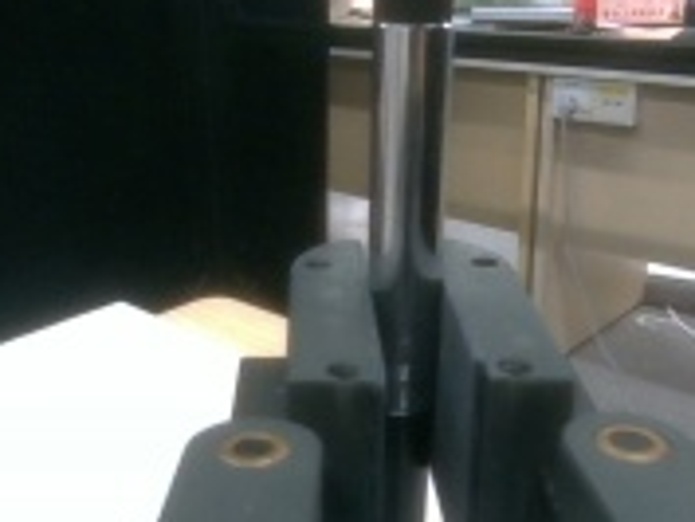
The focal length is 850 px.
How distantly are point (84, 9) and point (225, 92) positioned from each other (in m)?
0.27

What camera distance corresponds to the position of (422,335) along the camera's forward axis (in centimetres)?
8.3

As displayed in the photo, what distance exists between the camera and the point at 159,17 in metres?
1.47

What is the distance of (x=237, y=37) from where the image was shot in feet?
4.71

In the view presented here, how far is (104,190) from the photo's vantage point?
147.3 centimetres

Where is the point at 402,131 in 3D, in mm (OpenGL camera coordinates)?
(5, 12, -79)

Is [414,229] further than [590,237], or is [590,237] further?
[590,237]

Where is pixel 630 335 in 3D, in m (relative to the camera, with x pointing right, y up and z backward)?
(0.678, -0.180, -2.078)

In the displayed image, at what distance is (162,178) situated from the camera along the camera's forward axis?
1551 millimetres

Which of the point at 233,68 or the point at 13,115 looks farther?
the point at 233,68

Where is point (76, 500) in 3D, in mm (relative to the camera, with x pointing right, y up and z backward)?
(-137, -121, -426)

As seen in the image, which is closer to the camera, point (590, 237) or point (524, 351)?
point (524, 351)

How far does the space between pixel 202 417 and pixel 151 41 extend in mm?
1113

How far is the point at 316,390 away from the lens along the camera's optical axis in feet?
0.22

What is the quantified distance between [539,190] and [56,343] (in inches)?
50.13

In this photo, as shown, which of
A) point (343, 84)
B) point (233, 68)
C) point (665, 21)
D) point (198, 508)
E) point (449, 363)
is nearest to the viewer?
point (198, 508)

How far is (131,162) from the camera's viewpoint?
4.911 ft

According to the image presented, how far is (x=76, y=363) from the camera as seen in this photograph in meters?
0.56

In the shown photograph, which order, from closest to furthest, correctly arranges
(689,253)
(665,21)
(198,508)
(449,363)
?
(198,508)
(449,363)
(689,253)
(665,21)

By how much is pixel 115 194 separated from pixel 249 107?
28.2 centimetres

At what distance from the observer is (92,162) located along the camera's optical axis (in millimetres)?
1443

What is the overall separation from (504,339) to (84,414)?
1.542 ft
